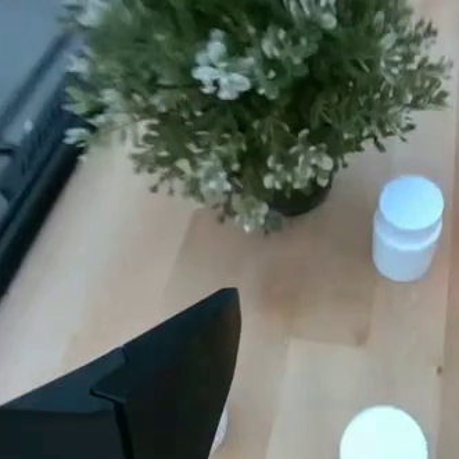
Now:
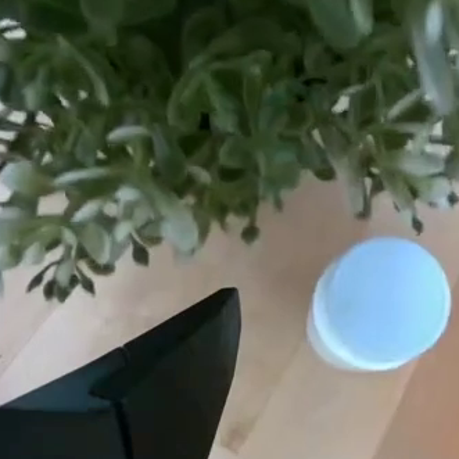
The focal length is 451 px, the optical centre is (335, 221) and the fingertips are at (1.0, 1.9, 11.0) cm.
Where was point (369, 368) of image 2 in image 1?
[416, 248]
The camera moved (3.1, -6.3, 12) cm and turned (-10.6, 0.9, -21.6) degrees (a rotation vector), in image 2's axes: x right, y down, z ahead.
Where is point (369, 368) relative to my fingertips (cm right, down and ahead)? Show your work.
Same point in image 1: (416, 248)
Lens distortion: small
Corrected for the turn = (416, 248) rotated by (10.6, -0.9, 21.6) degrees = (409, 193)
Shift in y = 193 − 368 = -175 px
Pixels from centre = 193 − 221 = -28 px
Depth = (focal length × move down − pixels from centre × move ahead) / shift = (451 × (-6.3) − (-28) × 12) / (-175) = (-2841.3 − (-336)) / (-175) = -2505.3 / (-175) = 14.3 cm
Right of the camera = (x − centre x) × depth / focal length = (369 − 335) × 14.3 / 451 = 1.1 cm
Down from the camera = (y − centre y) × depth / focal length = (368 − 221) × 14.3 / 451 = 4.7 cm
Offset = (right, down, depth) − fingertips = (1.1, 4.7, 14.3) − (1.0, 1.9, 11.0) = (0.1, 2.8, 3.3) cm
Between the fingers? no
